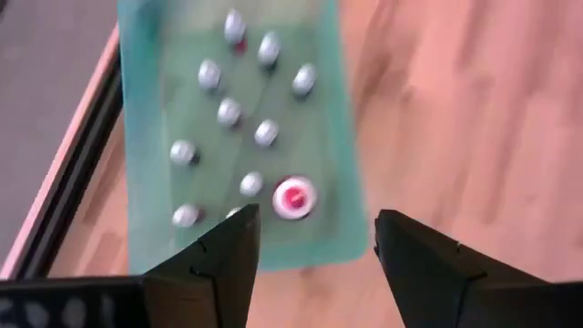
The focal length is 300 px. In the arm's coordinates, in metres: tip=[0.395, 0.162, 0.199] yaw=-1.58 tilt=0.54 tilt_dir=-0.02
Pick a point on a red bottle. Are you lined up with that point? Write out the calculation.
Red bottle: at (295, 197)
Where the gripper would land: (303, 221)
Gap right in the image ≈ -0.008 m
Gap up in the image ≈ 0.015 m
Image right, in the arm's axes = (cos(yaw), sin(yaw)) = (cos(-1.58), sin(-1.58)) = (-0.009, -1.000)
Image up, in the arm's axes = (-sin(yaw), cos(yaw)) = (1.000, -0.009)
Move = gap right × image right + gap up × image up = -0.008 × (-0.009, -1.000) + 0.015 × (1.000, -0.009) = (0.015, 0.008) m
Goal = tip + move = (0.395, 0.162) + (0.015, 0.008) = (0.410, 0.170) m
Length of the move = √(0.015² + 0.008²) = 0.017 m
Lined up (within 0.02 m)? 0.017 < 0.02, so yes
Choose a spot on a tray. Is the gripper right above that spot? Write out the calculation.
Tray: at (146, 137)
Where the gripper would land: (303, 221)
Gap right in the image ≈ -0.142 m
Gap up in the image ≈ 0.074 m
Image right, in the arm's axes = (cos(yaw), sin(yaw)) = (cos(-1.58), sin(-1.58)) = (-0.009, -1.000)
Image up, in the arm's axes = (-sin(yaw), cos(yaw)) = (1.000, -0.009)
Move = gap right × image right + gap up × image up = -0.142 × (-0.009, -1.000) + 0.074 × (1.000, -0.009) = (0.075, 0.141) m
Goal = tip + move = (0.395, 0.162) + (0.075, 0.141) = (0.470, 0.303) m
Length of the move = √(0.075² + 0.141²) = 0.160 m
Lined up (within 0.02 m)? 0.160 ≥ 0.02, so no
